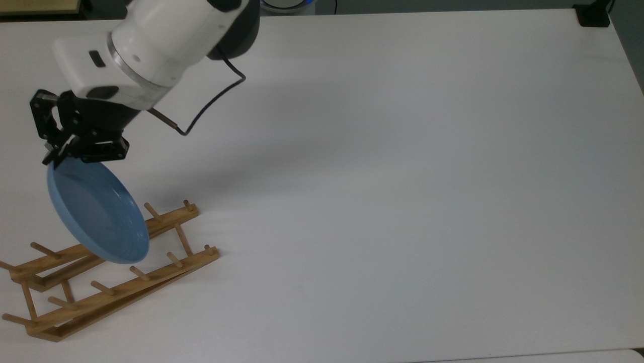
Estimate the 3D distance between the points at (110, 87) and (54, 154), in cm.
18.6
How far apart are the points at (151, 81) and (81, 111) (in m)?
0.10
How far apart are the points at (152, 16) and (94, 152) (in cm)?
24.9
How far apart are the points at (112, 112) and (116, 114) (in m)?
0.005
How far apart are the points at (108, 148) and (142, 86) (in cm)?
14.6
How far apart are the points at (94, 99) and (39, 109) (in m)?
0.09
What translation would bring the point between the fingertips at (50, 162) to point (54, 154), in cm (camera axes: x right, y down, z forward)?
1.9, -1.0, -2.3
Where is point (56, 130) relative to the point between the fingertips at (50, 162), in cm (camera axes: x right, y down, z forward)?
2.5, -4.0, -3.0
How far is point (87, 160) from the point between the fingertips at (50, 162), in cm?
6.0
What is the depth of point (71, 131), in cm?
56.5
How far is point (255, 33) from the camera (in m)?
0.60
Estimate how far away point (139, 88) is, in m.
0.50
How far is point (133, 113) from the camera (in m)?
0.54
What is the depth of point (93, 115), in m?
0.53
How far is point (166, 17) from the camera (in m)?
0.45
